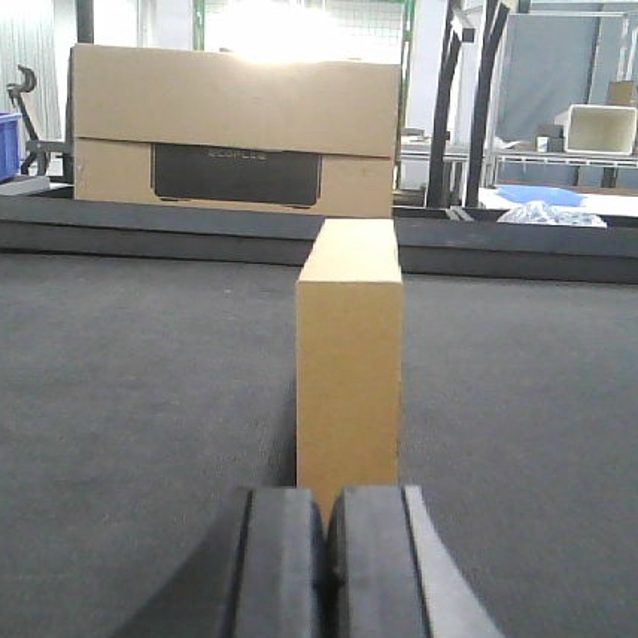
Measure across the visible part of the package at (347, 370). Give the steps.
Physical size ≈ 5.2 cm
Edge pixels: (297, 370), (401, 370)
Apparent size = 401 - 297 = 104 px
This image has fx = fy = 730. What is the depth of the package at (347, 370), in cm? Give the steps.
Depth = focal length · physical size / apparent size = 730 · 5.2 / 104 = 36.5 cm
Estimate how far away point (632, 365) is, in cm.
72.7
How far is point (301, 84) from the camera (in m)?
1.02
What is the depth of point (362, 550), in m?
0.10
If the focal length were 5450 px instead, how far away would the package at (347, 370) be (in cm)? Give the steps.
Depth = focal length · physical size / apparent size = 5450 · 5.2 / 104 = 272.5 cm
